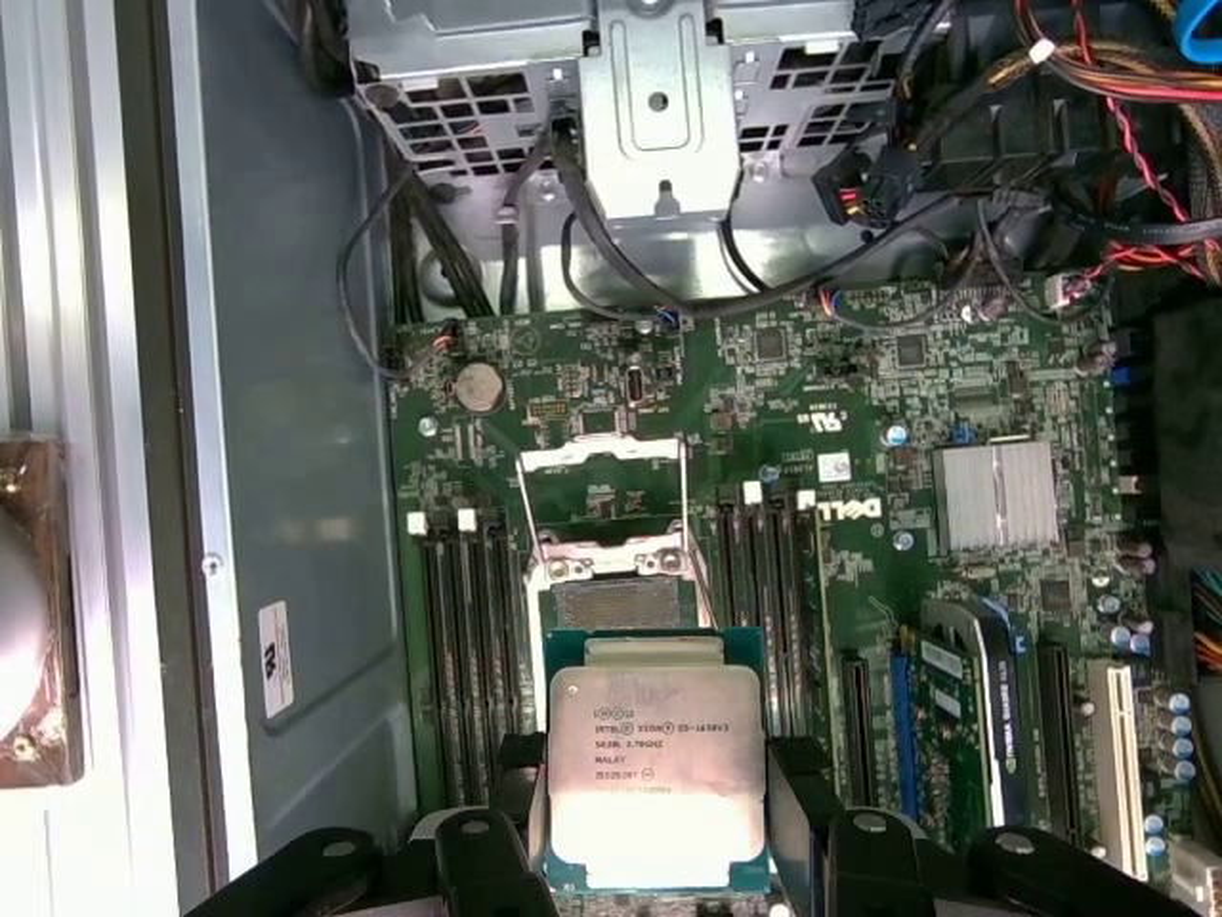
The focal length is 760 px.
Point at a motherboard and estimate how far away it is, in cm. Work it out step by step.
Pixel: (898, 501)
Opposite edges: (405, 623), (1145, 580)
Apparent size = sqrt((1145 - 405)^2 + (623 - 580)^2) = 741 px
Actual size: about 31.0 cm
Depth = focal length * actual size / apparent size = 760 * 31.0 / 741 = 31.8 cm
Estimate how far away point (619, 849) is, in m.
0.14
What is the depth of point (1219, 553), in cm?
26.8
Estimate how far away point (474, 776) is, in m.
0.32
